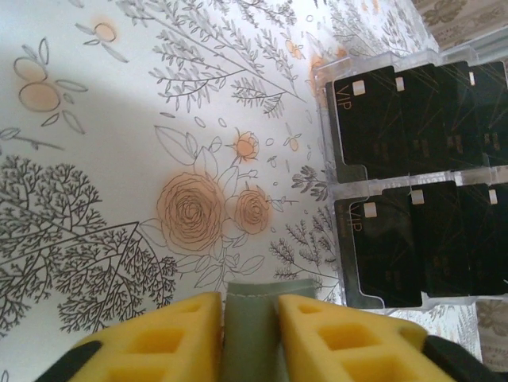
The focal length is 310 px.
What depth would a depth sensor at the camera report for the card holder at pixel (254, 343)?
9.2 centimetres
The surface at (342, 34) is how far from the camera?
30.2 centimetres
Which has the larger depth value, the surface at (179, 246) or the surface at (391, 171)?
the surface at (391, 171)
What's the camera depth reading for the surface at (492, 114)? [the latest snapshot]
24.6 centimetres
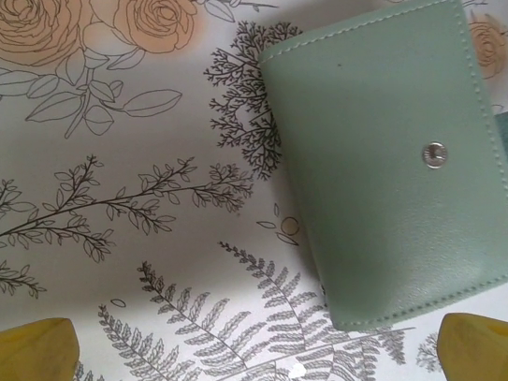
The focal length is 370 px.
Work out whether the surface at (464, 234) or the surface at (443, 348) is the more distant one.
the surface at (464, 234)
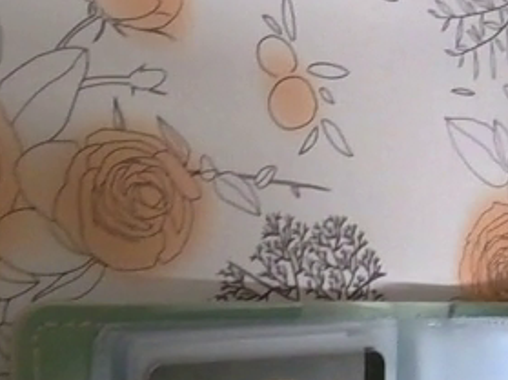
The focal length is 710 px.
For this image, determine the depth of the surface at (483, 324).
15.8 centimetres
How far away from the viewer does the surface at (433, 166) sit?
17.3 centimetres
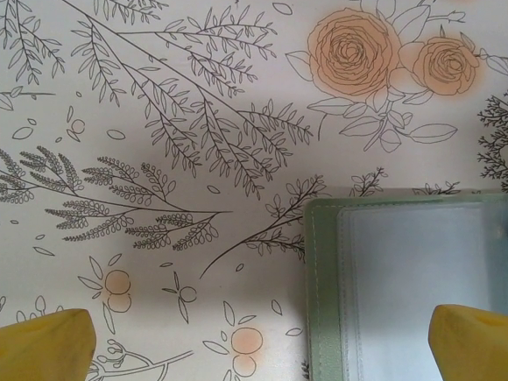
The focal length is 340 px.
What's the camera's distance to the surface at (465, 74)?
14.7 centimetres
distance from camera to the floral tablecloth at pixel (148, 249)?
14.0 centimetres
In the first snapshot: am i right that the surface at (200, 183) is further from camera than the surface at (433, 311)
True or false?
false
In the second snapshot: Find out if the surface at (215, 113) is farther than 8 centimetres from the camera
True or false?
true
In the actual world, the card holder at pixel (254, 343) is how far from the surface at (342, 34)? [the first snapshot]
30.2 centimetres
